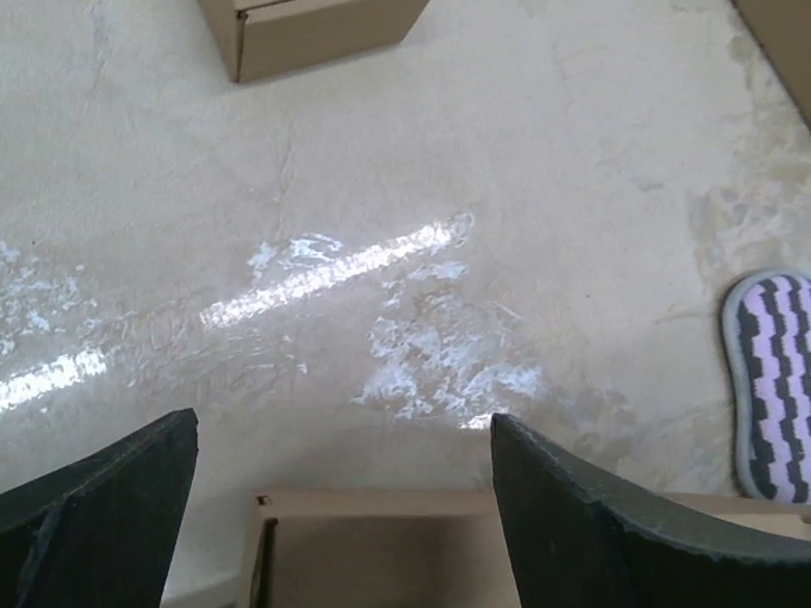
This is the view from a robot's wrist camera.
How much do the fingers need to go left or right to get in line with the box at pixel (271, 34)?
A: right 32 mm B: left 32 mm
Answer: B
how far is the box at pixel (271, 34) in front of gripper along the direction its pointing
A: 77 mm B: 159 mm
Answer: B
